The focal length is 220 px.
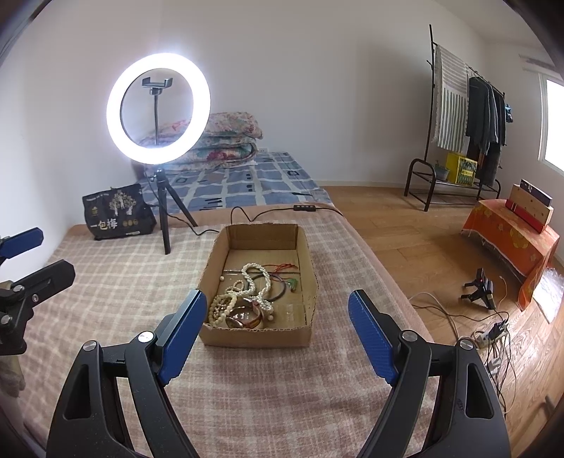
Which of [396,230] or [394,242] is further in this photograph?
[396,230]

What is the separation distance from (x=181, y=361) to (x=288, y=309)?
11.01 inches

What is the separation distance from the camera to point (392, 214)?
1.411 metres

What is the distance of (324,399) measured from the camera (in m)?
0.213

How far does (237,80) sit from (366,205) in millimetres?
1354

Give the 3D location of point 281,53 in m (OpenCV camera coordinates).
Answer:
(0.028, -1.354, 1.205)

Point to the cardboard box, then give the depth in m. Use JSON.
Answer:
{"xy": [261, 335], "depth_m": 0.251}

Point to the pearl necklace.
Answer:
(256, 278)

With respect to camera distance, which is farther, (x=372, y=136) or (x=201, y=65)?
(x=372, y=136)

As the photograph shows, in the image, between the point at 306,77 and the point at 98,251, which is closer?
the point at 98,251

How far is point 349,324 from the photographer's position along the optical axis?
0.318 metres

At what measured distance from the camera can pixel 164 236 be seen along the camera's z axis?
1.586ft

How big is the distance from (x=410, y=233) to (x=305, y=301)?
1156 mm

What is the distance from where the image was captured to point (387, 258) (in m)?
0.987

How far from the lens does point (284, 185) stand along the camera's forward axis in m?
0.929

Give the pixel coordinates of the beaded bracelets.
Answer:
(222, 307)

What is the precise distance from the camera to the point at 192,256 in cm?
46.7

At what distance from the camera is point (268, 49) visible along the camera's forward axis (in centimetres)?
118.1

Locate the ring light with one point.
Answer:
[159, 107]

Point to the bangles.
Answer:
(245, 315)

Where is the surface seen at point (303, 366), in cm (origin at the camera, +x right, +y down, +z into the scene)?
(3.6, 18.1, 25.8)

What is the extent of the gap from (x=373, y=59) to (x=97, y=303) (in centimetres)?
219.8
